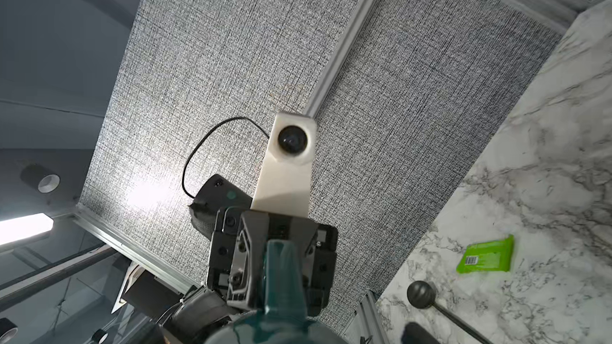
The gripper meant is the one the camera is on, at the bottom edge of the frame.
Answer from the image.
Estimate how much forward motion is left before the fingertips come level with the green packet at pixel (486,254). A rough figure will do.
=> Looks like 23cm.
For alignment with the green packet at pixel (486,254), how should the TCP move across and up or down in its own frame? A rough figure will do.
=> It's 32cm right and 15cm down.
